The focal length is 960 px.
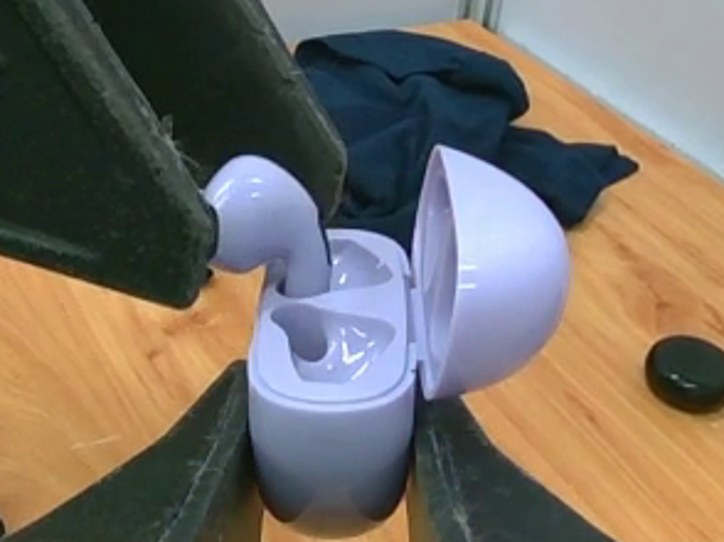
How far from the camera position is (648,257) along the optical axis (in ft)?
2.043

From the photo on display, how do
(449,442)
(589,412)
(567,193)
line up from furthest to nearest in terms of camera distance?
1. (567,193)
2. (589,412)
3. (449,442)

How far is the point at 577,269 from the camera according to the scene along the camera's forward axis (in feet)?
2.052

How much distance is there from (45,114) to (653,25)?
29.32 inches

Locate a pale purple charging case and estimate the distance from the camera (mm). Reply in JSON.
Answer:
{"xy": [333, 380], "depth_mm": 114}

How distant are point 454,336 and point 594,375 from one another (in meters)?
0.436

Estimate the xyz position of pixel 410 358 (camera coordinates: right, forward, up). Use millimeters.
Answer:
(6, 118, -11)

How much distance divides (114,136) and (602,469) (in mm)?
399

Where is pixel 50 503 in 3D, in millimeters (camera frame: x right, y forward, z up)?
(-136, 420, -102)

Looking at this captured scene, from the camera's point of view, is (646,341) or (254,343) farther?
(646,341)

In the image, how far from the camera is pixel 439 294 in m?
0.119

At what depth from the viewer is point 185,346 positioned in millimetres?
511

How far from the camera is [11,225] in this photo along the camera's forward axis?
119 mm

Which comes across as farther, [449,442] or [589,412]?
[589,412]

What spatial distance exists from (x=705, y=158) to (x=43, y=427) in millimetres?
556

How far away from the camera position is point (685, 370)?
1.660 feet

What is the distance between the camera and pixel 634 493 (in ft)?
1.497

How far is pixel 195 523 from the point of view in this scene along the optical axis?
87mm
